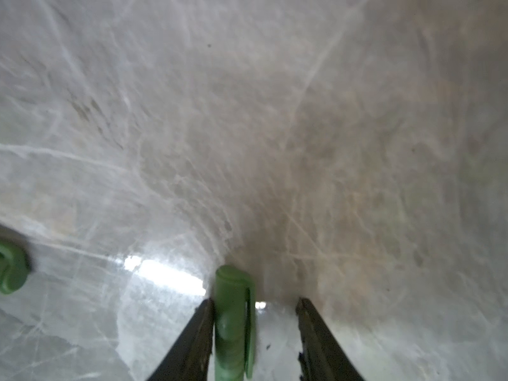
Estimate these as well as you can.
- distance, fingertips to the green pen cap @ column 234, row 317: 0.010 m
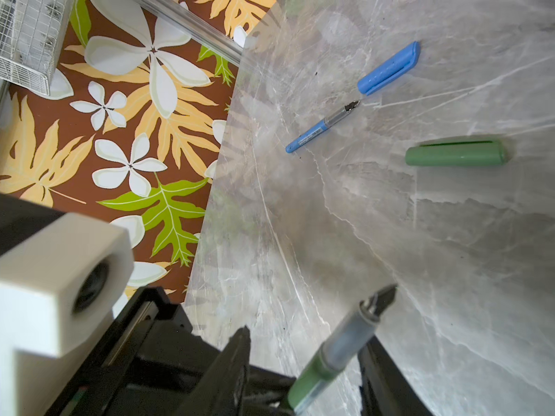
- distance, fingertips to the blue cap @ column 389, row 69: 0.215 m
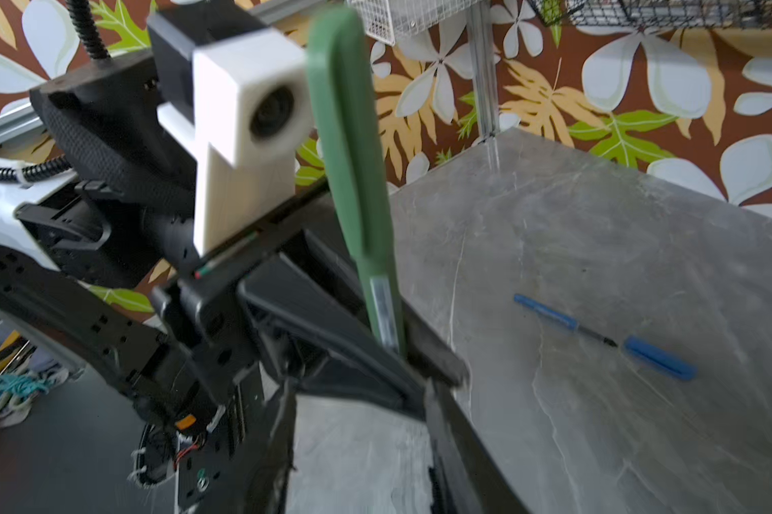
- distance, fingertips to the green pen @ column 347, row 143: 0.067 m
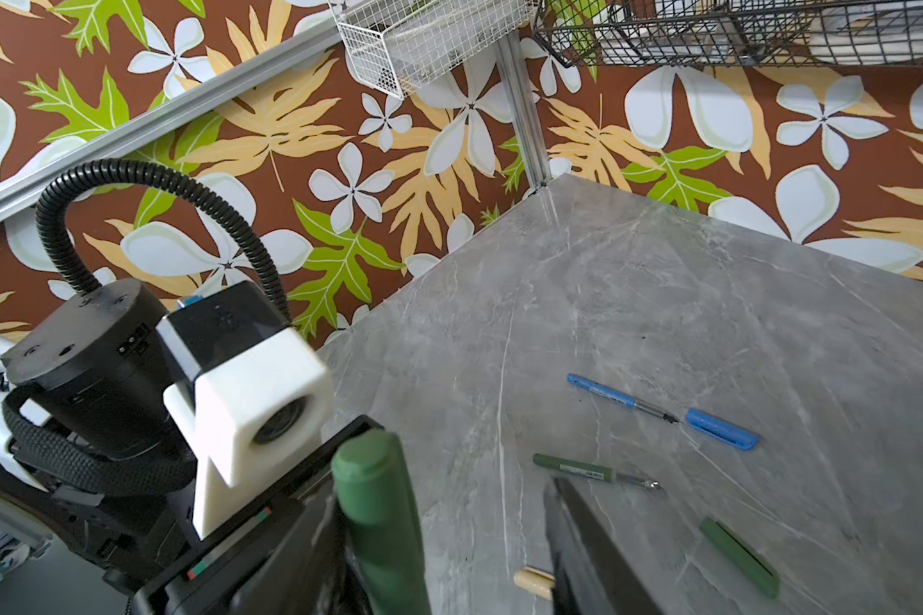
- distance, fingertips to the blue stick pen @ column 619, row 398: 0.437 m
